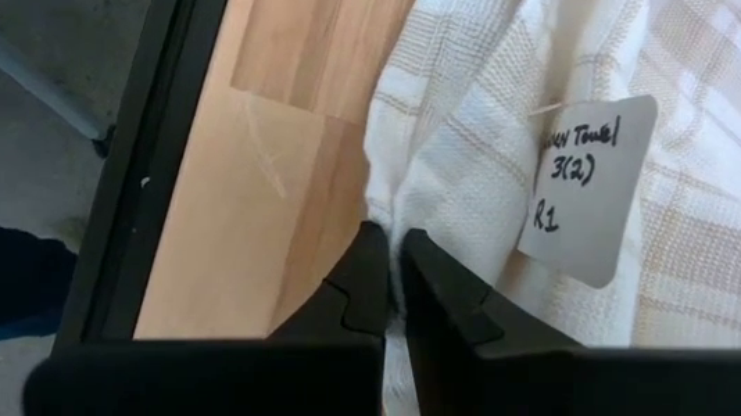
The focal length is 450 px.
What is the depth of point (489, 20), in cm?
12.5
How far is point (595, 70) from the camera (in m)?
0.115
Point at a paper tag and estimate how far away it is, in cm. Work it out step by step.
Position in the image: (584, 192)
Opposite edges: (562, 271), (608, 101)
Span in the image = sqrt((608 - 562)^2 + (271 - 101)^2) = 176 px
Actual span: about 4.0 cm
Depth = focal length * actual span / span in the image = 450 * 4.0 / 176 = 10.2 cm
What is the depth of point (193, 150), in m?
0.131
